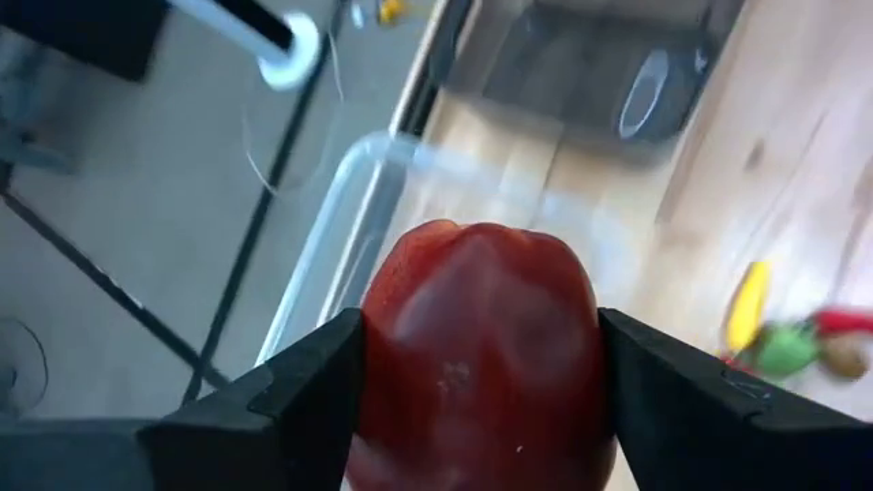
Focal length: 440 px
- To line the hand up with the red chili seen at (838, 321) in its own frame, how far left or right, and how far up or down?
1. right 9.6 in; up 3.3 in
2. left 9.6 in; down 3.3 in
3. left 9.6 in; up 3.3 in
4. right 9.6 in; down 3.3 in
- 4. right 9.6 in; down 3.3 in
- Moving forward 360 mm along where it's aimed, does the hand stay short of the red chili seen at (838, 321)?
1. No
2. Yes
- 1. No
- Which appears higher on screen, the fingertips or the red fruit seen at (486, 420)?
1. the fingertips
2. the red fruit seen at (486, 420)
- 1. the fingertips
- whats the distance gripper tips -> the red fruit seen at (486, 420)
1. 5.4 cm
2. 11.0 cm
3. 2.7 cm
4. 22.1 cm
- 3. 2.7 cm
